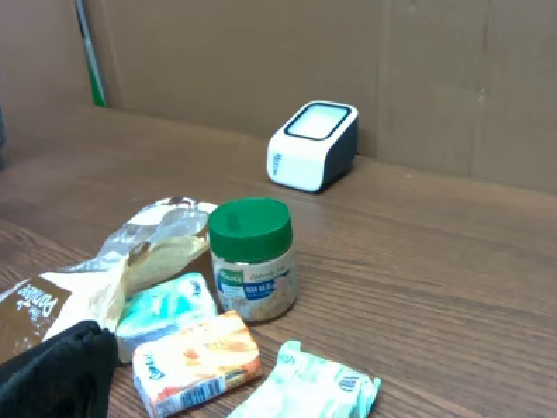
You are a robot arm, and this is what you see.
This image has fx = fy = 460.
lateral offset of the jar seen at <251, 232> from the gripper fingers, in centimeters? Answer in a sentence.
The sideways correction needed to align the end effector with the jar seen at <251, 232> is 7.5 centimeters left.
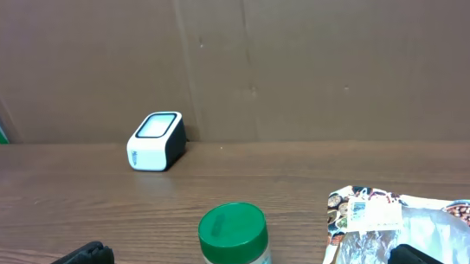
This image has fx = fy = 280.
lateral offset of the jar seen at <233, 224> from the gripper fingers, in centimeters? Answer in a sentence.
The sideways correction needed to align the end effector with the jar seen at <233, 224> is 2.3 centimeters left.
